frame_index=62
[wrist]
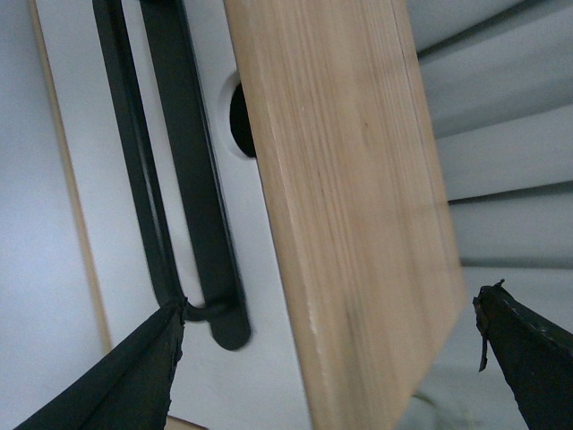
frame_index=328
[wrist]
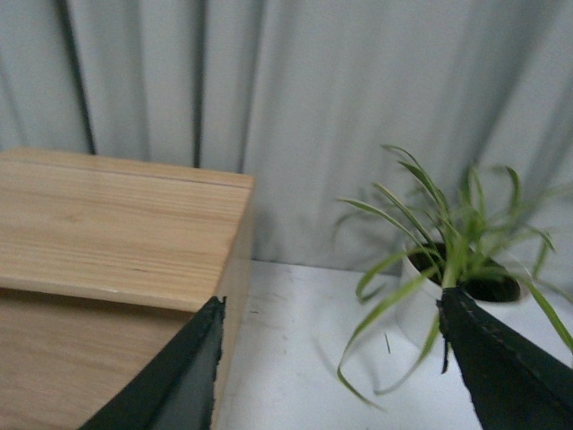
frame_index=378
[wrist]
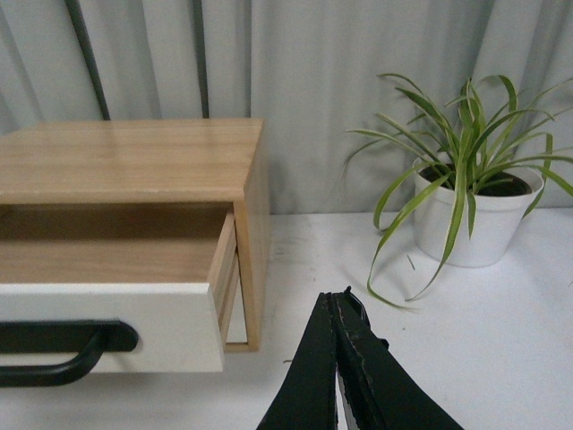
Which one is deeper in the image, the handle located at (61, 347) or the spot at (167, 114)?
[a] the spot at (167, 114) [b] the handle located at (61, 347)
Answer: [a]
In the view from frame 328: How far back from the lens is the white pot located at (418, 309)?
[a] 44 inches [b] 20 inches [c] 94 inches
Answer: [b]
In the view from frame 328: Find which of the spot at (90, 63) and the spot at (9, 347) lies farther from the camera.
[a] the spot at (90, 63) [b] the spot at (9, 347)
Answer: [a]
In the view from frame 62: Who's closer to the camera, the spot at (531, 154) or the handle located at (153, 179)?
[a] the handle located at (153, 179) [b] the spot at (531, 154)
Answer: [a]
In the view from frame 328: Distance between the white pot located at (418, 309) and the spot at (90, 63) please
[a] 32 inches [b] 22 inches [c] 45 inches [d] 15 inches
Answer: [b]
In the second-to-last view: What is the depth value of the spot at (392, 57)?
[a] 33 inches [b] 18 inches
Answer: [b]
